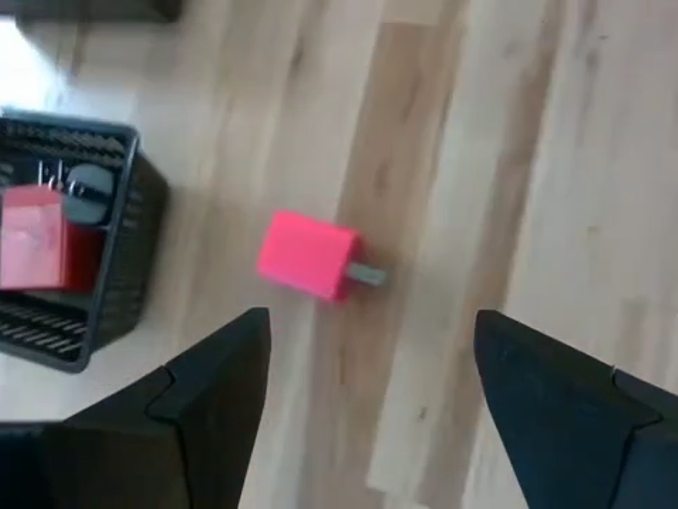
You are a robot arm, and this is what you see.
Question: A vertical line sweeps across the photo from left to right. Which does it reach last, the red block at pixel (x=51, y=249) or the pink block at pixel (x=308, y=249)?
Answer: The pink block.

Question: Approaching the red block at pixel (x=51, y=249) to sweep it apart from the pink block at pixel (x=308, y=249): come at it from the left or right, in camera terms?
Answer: Right.

